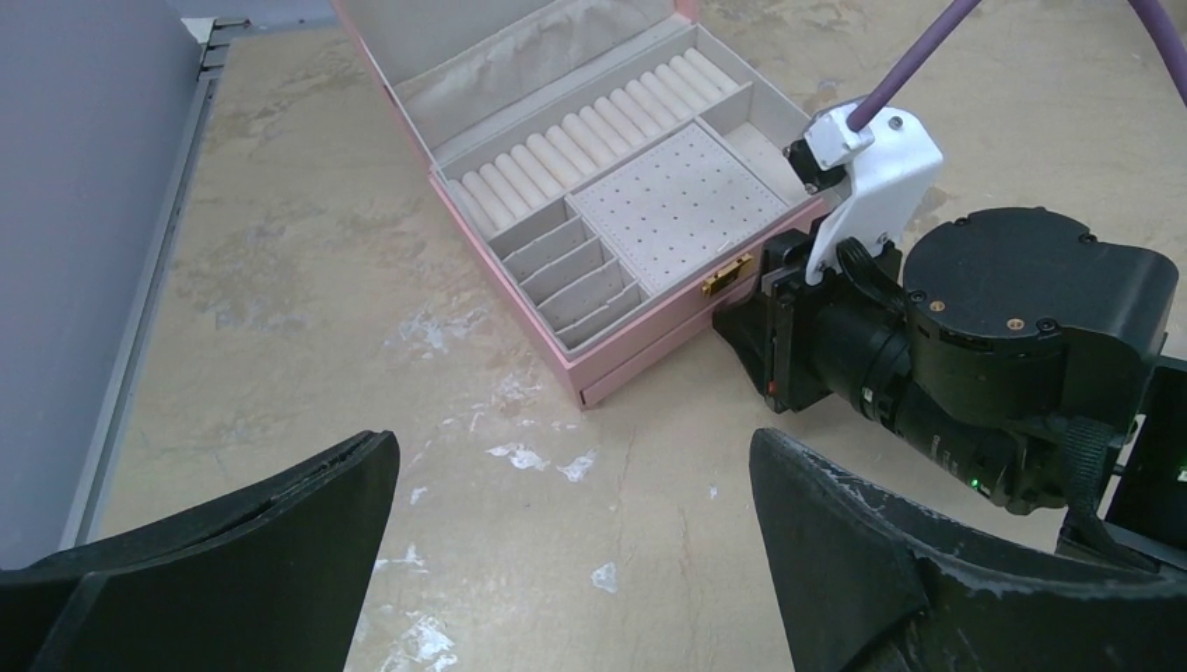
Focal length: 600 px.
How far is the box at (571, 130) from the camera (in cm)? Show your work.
Physical span: about 22.7 cm
Edges: (451, 211), (713, 36)
Span in pixels = sqrt((713 - 451)^2 + (211 - 36)^2) = 315 px
Distance from the camera = focal length * physical span / span in pixels = 600 * 22.7 / 315 = 43.2 cm
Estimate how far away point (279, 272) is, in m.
0.470
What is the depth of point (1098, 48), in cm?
51.1
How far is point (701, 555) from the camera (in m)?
0.365
